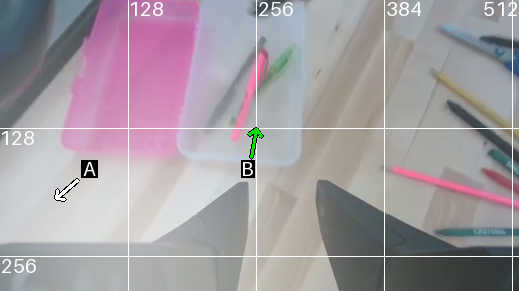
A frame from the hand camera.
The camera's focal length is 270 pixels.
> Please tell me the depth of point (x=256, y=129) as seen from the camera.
About 0.324 metres
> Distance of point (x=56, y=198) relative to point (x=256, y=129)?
About 0.248 metres
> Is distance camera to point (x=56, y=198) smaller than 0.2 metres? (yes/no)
No
